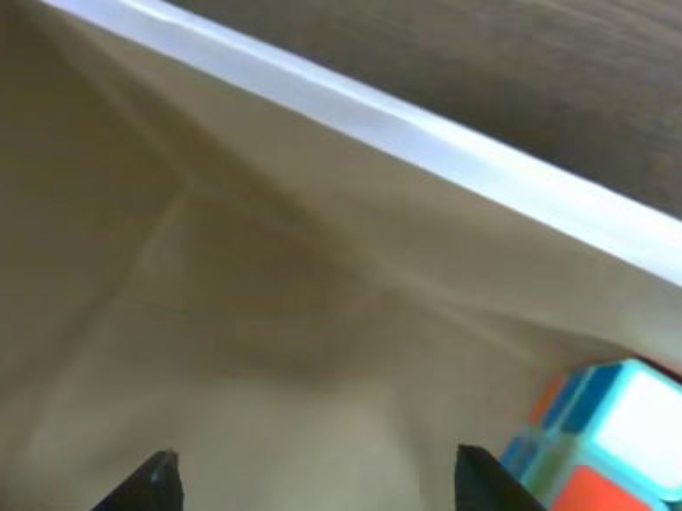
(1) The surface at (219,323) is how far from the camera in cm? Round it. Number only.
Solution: 17
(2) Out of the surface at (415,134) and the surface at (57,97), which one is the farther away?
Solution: surface at (57,97)
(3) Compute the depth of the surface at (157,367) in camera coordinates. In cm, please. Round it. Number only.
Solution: 17
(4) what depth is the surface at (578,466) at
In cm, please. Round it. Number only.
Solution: 10
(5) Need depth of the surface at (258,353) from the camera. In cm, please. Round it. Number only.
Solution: 17
